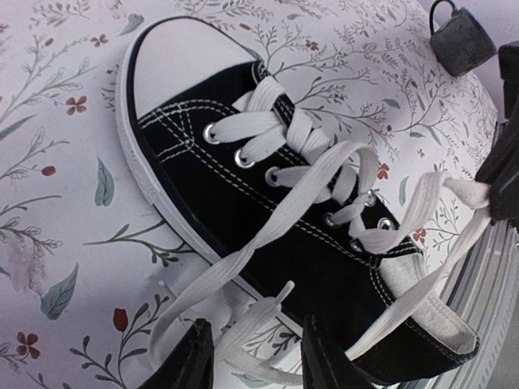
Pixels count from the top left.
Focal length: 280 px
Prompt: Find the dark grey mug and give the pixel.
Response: (461, 37)

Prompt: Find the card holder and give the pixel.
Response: I can't tell, because I don't see any card holder.

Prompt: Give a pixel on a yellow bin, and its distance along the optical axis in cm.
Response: This photo doesn't show any yellow bin.

